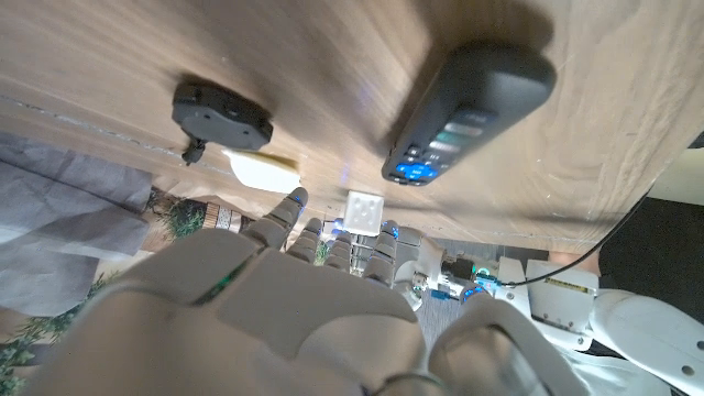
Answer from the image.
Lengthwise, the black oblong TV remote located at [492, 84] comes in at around 8.2 centimetres.
